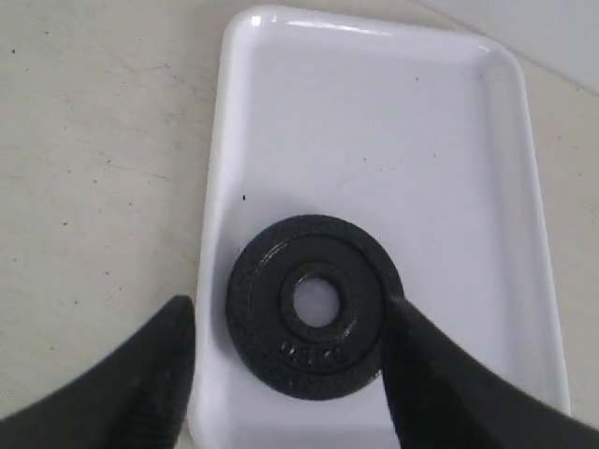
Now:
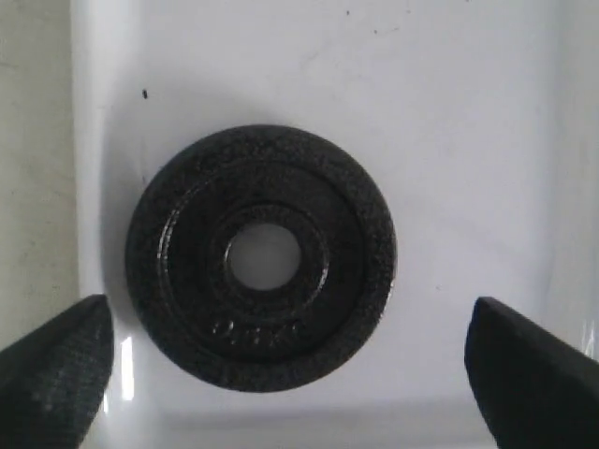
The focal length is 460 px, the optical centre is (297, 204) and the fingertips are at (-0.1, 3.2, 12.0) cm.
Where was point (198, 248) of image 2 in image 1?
[275, 288]
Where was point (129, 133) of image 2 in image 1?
[233, 220]
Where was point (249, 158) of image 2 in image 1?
[309, 232]
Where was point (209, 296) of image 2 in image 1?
[279, 324]
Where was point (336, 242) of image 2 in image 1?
[364, 290]
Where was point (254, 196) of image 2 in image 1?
[311, 256]
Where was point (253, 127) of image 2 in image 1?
[311, 215]
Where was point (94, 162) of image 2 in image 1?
[213, 235]
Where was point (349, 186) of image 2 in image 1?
[371, 253]
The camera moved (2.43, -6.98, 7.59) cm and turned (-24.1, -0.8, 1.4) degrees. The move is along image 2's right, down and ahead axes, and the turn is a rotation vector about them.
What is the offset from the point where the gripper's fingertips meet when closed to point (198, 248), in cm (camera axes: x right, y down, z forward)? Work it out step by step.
In image 1: (275, 288)
Lens distortion: small
With the camera's turn undone = (275, 288) rotated by (24.1, 0.8, -1.4) degrees = (281, 92)
Disparity in y = 92 - 248 = -156 px
Pixels from centre = 92 - 204 = -112 px
Depth = (focal length · move down - pixels from centre · move ahead) / disparity = (460 · (-6.98) - (-112) · 7.59) / (-156) = (-3210.8 - (-850.08)) / (-156) = -2360.72 / (-156) = 15.1 cm
Right of the camera = (x - centre x) · depth / focal length = (198 - 297) · 15.1 / 460 = -3.2 cm
Down from the camera = (y - centre y) · depth / focal length = (248 - 204) · 15.1 / 460 = 1.4 cm
Offset = (right, down, depth) - fingertips = (-3.2, 1.4, 15.1) - (-0.1, 3.2, 12.0) = (-3.1, -1.8, 3.1) cm
Would the fingertips close on that exact spot? no
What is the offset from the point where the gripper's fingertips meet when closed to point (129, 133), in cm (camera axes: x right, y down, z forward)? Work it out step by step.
In image 1: (233, 220)
Lens distortion: small
With the camera's turn undone = (233, 220) rotated by (24.1, 0.8, -1.4) degrees = (233, 19)
Disparity in y = 19 - 133 = -114 px
Pixels from centre = 19 - 204 = -185 px
Depth = (focal length · move down - pixels from centre · move ahead) / disparity = (460 · (-6.98) - (-185) · 7.59) / (-114) = (-3210.8 - (-1404.15)) / (-114) = -1806.65 / (-114) = 15.8 cm
Right of the camera = (x - centre x) · depth / focal length = (129 - 297) · 15.8 / 460 = -5.8 cm
Down from the camera = (y - centre y) · depth / focal length = (133 - 204) · 15.8 / 460 = -2.4 cm
Offset = (right, down, depth) - fingertips = (-5.8, -2.4, 15.8) - (-0.1, 3.2, 12.0) = (-5.7, -5.6, 3.8) cm
Would the fingertips close on that exact spot? no
